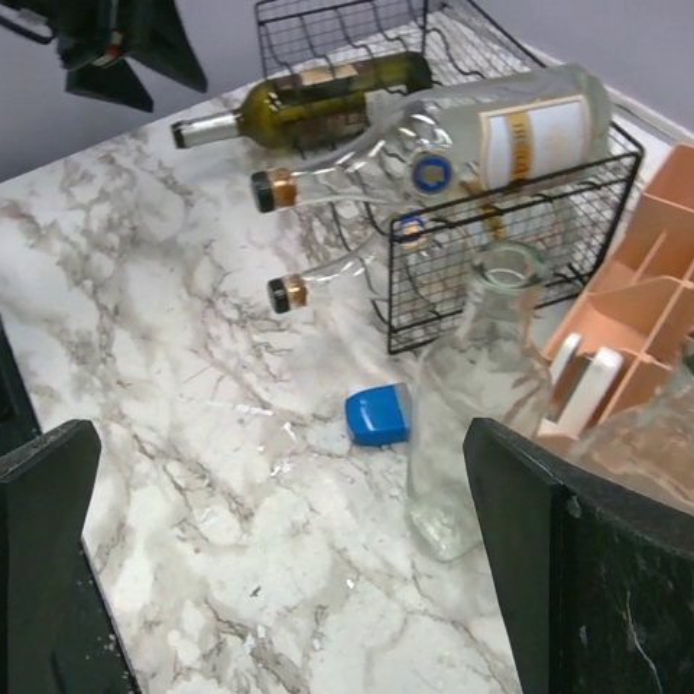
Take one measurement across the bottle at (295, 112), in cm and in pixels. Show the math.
Physical size ≈ 28.8 cm
Edges: (177, 144), (431, 76)
Size in pixels = √((431 - 177)² + (144 - 76)²) = 263 px
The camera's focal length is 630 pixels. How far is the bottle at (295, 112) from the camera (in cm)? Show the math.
Distance = focal length × physical size / size in pixels = 630 × 28.8 / 263 = 69.0 cm
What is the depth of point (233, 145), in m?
0.745
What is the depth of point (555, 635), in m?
0.098
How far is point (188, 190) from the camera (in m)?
0.702
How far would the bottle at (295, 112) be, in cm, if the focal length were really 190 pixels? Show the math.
Distance = focal length × physical size / size in pixels = 190 × 28.8 / 263 = 20.8 cm
